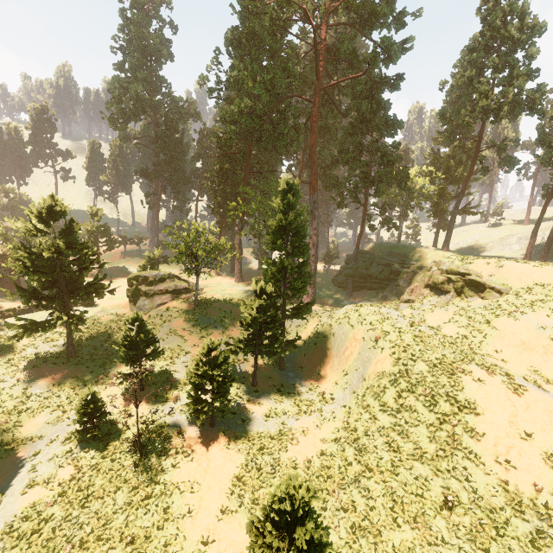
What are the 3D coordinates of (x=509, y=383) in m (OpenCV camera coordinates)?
(13.37, 6.13, 15.88)

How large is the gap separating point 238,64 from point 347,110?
1554cm

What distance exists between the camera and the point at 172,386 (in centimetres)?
2122

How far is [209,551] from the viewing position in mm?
11477

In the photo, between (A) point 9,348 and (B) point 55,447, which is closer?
(B) point 55,447

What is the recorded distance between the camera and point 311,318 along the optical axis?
30.5 m

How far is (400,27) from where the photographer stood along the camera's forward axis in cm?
2930

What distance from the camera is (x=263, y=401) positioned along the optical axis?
67.6ft

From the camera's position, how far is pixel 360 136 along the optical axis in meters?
36.0

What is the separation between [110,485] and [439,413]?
1778cm

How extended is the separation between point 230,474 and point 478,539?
1111 cm

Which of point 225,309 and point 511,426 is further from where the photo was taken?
point 225,309

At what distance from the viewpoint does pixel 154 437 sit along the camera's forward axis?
16.7 meters

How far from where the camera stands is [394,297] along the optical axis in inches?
1404

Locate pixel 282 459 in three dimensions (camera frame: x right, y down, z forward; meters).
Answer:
(0.37, 10.56, 15.98)

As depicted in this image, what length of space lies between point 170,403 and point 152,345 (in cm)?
429

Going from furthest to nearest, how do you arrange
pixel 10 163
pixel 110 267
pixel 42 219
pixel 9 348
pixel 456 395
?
1. pixel 10 163
2. pixel 110 267
3. pixel 9 348
4. pixel 42 219
5. pixel 456 395

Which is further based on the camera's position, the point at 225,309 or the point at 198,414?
the point at 225,309

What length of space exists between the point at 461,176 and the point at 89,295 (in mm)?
53814

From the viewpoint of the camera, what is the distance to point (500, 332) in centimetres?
2136

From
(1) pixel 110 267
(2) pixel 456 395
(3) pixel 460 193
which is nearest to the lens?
(2) pixel 456 395

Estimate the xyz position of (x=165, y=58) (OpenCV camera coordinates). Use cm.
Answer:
(-2335, -4589, 5816)

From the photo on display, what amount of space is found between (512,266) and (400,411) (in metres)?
19.7
